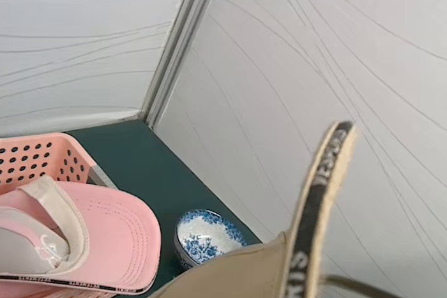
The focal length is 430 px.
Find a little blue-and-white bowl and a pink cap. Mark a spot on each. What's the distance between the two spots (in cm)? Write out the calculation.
Little blue-and-white bowl: pixel (209, 239), depth ≈ 66.5 cm
Pink cap: pixel (118, 239), depth ≈ 47.8 cm
Difference in the image plane ≈ 7.6 cm
Depth difference = 66.5 - 47.8 = 18.7 cm
Distance = √(difference in the image plane² + depth difference²) = √(7.6² + 18.7²) = 20.2 cm
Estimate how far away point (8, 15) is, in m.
0.538
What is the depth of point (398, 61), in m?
0.632
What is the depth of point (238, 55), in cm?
76.3
